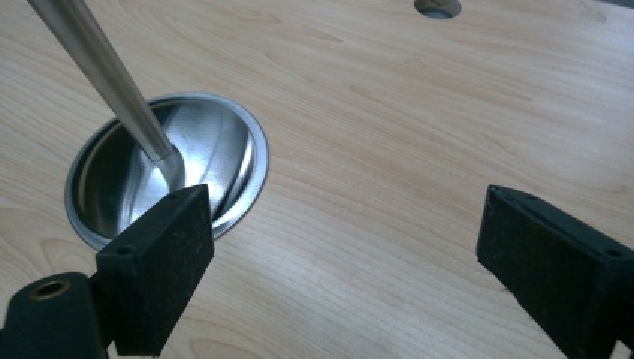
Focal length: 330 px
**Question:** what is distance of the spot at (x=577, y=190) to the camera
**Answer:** 0.227 meters

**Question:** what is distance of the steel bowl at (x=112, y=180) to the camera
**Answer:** 0.232 meters

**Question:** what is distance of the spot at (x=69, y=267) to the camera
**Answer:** 0.204 meters

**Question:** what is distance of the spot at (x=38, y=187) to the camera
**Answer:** 0.236 meters

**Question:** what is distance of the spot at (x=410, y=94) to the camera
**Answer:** 0.279 meters

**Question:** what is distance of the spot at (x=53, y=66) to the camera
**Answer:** 0.308 meters

